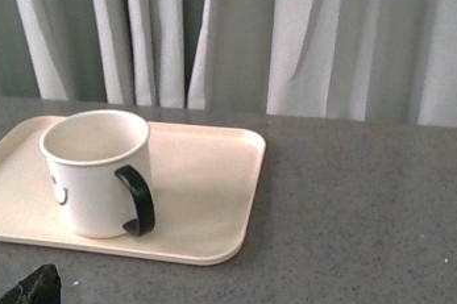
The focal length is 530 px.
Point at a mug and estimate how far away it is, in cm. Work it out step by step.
Position in the image: (83, 179)
Edge pixels: (51, 177), (151, 170)
Span in pixels = sqrt((151 - 51)^2 + (177 - 170)^2) = 100 px
Physical span: about 8.3 cm
Depth = focal length * physical span / span in pixels = 530 * 8.3 / 100 = 44.0 cm
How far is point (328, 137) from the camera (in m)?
0.634
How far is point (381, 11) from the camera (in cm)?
58.2
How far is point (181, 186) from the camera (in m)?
0.544
